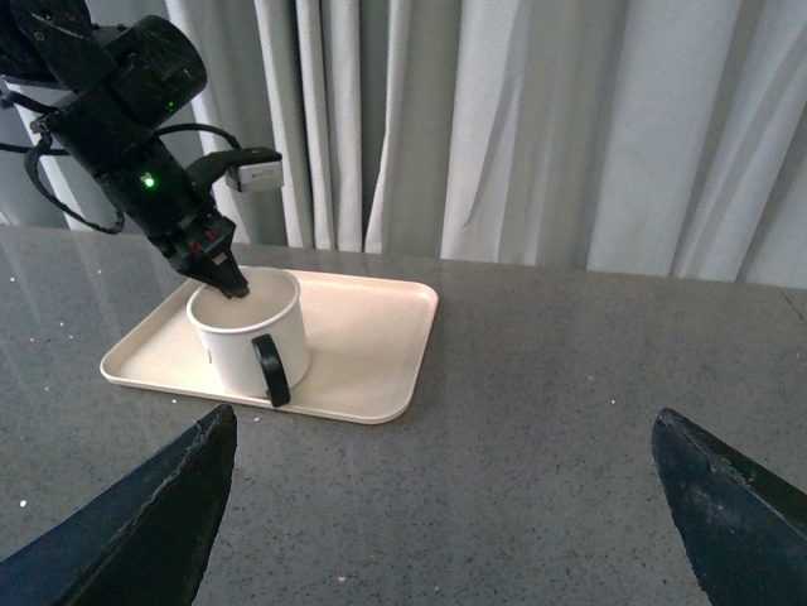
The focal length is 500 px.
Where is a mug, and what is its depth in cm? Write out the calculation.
Position in the image: (254, 335)
Opposite edges: (209, 359), (302, 319)
Size in the image = sqrt((302 - 209)^2 + (359 - 319)^2) = 101 px
Physical size ≈ 8.8 cm
Distance = focal length * physical size / size in the image = 500 * 8.8 / 101 = 43.6 cm
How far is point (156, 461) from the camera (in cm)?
7.9
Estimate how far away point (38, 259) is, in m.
0.70
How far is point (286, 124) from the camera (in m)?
0.61
